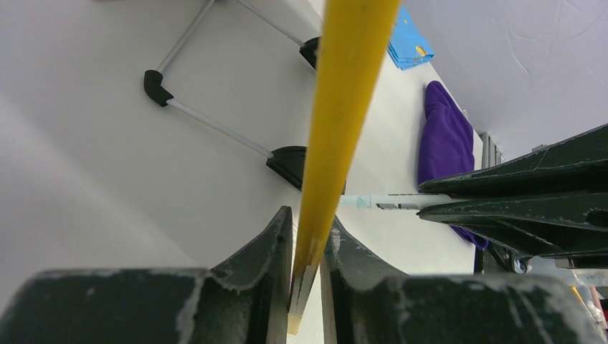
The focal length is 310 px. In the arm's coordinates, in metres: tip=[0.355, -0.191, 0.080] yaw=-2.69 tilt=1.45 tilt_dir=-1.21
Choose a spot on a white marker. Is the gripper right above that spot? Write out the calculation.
White marker: at (393, 201)
Going straight down, the gripper lands at: (233, 249)
Offset right in the picture: about 0.062 m
Offset up in the picture: about 0.021 m
Picture right, in the arm's axes = (cos(yaw), sin(yaw)) = (cos(-2.69), sin(-2.69)) = (-0.900, -0.436)
Picture up, in the arm's axes = (-sin(yaw), cos(yaw)) = (0.436, -0.900)
Move = offset right * picture right + offset up * picture up = 0.062 * (-0.900, -0.436) + 0.021 * (0.436, -0.900) = (-0.047, -0.046) m
Goal = tip + move = (0.355, -0.191) + (-0.047, -0.046) = (0.308, -0.237) m
Distance to move = sqrt((-0.047)^2 + (-0.046)^2) = 0.066 m
Lined up (within 0.02 m)? 0.066 >= 0.02, so no
